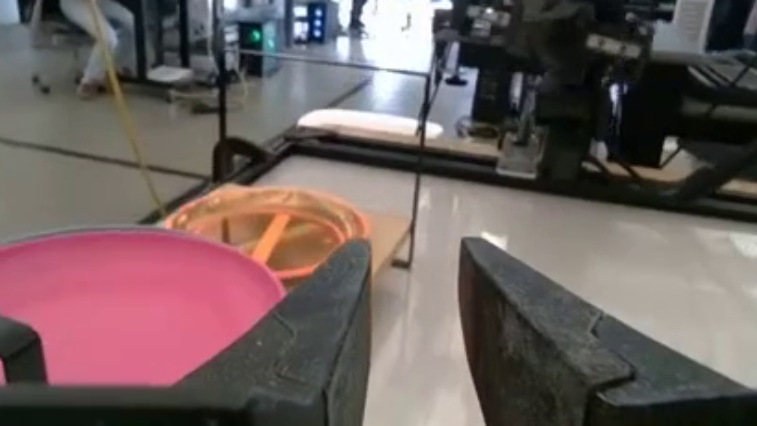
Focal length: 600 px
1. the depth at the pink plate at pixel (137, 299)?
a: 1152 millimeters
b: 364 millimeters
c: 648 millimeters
b: 364 millimeters
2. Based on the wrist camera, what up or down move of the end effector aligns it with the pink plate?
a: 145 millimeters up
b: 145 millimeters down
b: 145 millimeters down
